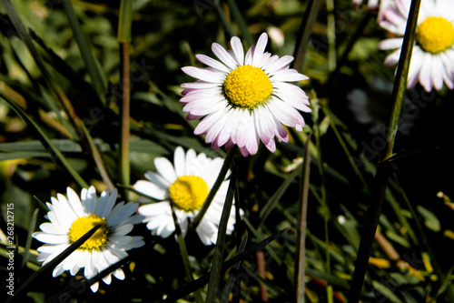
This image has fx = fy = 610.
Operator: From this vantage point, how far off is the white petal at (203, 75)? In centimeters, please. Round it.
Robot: The white petal at (203, 75) sits about 11 centimeters away.
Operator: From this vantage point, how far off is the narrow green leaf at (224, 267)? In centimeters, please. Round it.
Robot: The narrow green leaf at (224, 267) sits about 11 centimeters away.
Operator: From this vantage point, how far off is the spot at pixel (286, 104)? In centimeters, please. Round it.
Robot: The spot at pixel (286, 104) sits about 11 centimeters away.
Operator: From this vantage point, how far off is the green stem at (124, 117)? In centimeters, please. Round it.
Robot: The green stem at (124, 117) sits about 13 centimeters away.
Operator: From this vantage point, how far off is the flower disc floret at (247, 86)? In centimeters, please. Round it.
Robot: The flower disc floret at (247, 86) sits about 11 centimeters away.
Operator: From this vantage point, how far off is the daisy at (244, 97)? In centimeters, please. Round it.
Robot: The daisy at (244, 97) sits about 11 centimeters away.
